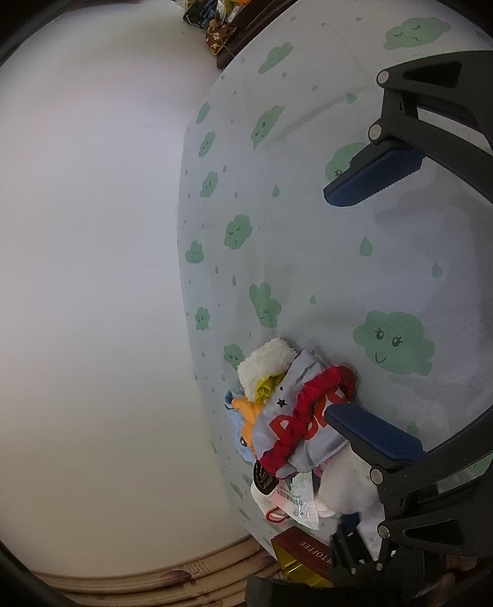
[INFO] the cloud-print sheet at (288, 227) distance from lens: 0.21m
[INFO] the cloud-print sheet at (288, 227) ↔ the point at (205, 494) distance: 0.74m
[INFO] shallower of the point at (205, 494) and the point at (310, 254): The point at (310, 254)
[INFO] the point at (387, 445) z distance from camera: 0.06m
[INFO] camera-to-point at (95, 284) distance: 0.39m
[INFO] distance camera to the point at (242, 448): 0.30m
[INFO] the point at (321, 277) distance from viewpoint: 0.18m
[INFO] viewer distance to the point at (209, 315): 0.39m
